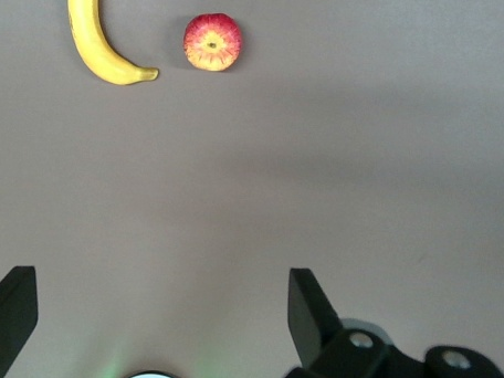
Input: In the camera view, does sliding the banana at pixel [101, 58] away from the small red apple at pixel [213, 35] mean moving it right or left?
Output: Left.
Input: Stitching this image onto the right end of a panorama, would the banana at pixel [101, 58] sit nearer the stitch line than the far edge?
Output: Yes.
